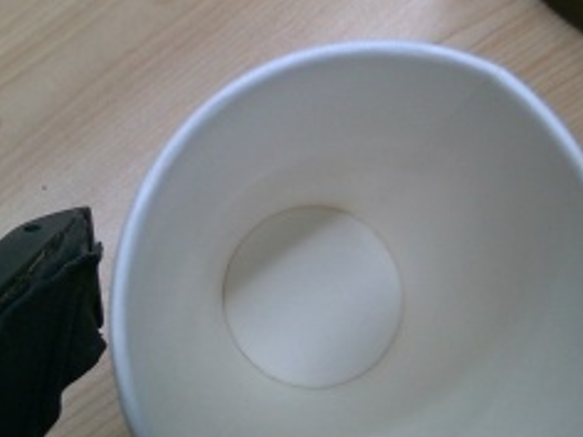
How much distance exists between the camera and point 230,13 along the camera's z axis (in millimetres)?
173

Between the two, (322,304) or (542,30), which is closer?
(322,304)

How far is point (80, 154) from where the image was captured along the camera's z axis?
0.165m

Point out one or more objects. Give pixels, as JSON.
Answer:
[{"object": "cup", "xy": [448, 176]}]

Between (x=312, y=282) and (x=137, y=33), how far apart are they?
0.319ft

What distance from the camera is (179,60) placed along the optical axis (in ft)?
0.559

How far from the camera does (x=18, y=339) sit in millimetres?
67

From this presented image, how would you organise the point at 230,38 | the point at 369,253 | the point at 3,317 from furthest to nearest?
the point at 230,38 → the point at 369,253 → the point at 3,317

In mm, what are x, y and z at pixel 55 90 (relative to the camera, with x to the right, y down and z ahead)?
(-74, -40, 167)

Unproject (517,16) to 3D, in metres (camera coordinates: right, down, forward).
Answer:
(0.075, -0.067, 0.179)

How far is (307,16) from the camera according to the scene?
0.573ft

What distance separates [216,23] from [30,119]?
0.066 m

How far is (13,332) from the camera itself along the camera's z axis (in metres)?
0.066

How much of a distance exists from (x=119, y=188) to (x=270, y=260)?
5.2 centimetres

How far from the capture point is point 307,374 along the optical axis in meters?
0.150

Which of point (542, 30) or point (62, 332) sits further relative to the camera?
point (542, 30)

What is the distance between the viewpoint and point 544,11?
0.590 feet

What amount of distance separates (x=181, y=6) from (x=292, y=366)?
118 millimetres
